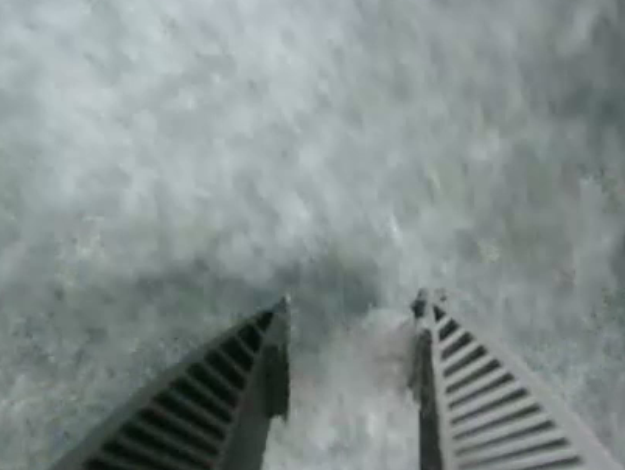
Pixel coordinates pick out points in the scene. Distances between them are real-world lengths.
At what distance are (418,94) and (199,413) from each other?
0.082 metres

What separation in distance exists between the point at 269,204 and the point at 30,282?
2.18 inches

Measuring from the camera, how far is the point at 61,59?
0.158m

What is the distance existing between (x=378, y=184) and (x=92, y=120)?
65 mm

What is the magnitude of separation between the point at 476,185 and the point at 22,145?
10.0 cm

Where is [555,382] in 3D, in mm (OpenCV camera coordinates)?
(49, 30, 142)

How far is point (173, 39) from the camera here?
155mm

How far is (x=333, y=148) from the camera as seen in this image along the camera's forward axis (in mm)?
150

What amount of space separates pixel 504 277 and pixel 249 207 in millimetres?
56

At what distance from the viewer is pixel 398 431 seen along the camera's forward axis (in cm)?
14.5

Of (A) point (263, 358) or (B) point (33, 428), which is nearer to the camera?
(A) point (263, 358)

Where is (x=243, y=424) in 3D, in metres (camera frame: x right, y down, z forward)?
(-0.010, 0.028, 0.104)

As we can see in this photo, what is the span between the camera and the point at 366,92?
0.149 m

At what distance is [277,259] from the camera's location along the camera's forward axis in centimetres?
15.0

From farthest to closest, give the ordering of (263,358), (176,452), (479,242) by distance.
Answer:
(479,242) → (263,358) → (176,452)

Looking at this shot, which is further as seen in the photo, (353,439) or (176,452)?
(353,439)

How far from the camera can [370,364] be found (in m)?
0.146

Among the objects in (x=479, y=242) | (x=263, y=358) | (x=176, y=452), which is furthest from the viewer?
(x=479, y=242)

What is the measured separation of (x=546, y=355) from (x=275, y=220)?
0.062 metres

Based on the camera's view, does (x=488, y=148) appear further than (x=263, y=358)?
Yes

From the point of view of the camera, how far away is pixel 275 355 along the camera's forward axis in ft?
0.386

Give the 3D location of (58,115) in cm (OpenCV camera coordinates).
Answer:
(-5.7, -2.7, 15.7)

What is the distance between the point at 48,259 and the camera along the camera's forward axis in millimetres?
156
